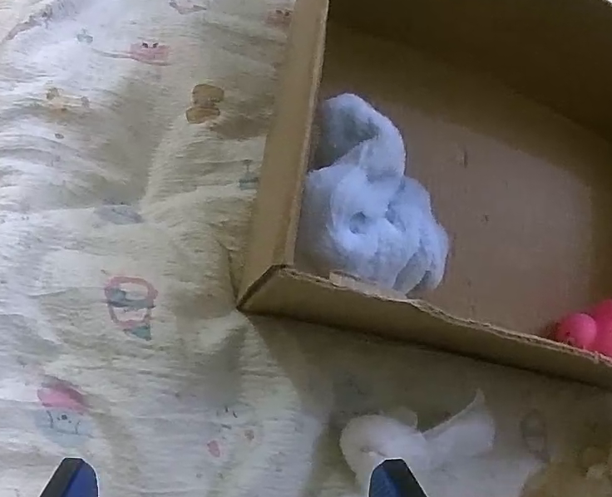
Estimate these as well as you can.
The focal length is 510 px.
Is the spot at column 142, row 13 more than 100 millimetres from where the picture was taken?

yes

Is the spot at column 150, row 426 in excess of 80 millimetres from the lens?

yes

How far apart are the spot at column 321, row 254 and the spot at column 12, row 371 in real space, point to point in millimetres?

130 millimetres

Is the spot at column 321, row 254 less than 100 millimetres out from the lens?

no

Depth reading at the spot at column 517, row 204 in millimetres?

286 millimetres

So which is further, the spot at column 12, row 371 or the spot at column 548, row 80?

the spot at column 548, row 80

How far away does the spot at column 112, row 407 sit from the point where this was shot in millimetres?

178 millimetres

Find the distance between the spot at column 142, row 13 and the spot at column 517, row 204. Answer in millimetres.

262 millimetres

